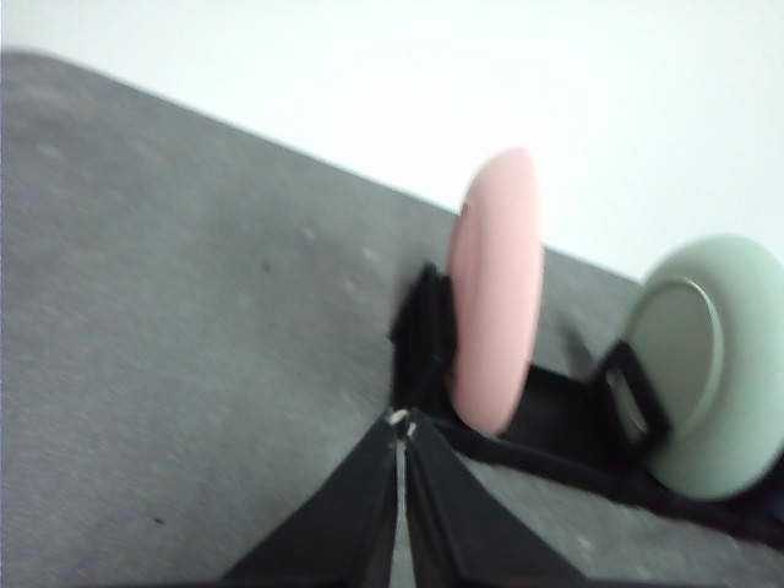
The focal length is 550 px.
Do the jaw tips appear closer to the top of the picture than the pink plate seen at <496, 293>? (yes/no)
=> No
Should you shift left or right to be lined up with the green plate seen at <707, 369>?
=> right
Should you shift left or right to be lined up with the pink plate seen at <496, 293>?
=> right
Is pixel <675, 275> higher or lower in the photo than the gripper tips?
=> Higher
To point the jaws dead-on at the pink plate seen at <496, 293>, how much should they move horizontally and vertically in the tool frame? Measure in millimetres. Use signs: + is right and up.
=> 54, -41
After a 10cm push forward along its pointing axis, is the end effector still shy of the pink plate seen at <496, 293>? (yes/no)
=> Yes
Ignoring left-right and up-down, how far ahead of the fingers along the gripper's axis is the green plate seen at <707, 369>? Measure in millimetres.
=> 221
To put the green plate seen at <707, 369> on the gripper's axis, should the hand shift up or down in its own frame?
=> down
